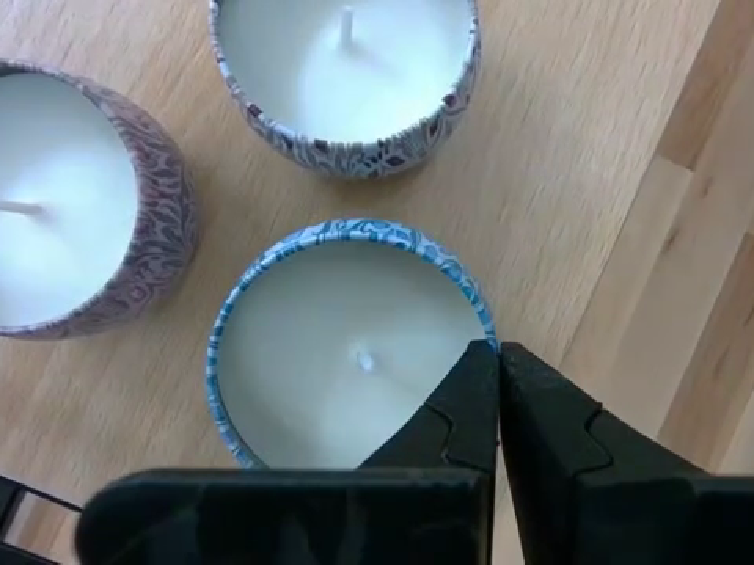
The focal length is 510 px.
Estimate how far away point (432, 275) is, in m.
0.113
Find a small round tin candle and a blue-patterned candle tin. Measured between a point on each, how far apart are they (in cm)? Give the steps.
Small round tin candle: pixel (349, 72), depth ≈ 11.6 cm
Blue-patterned candle tin: pixel (380, 233), depth ≈ 10.9 cm
Offset in the image plane ≈ 3.8 cm
Depth offset = 11.6 − 10.9 = 0.7 cm
Total distance = √(offset in the image plane² + depth offset²) = √(3.8² + 0.7²) = 3.9 cm
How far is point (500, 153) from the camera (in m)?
0.150
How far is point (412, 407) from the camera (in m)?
0.117
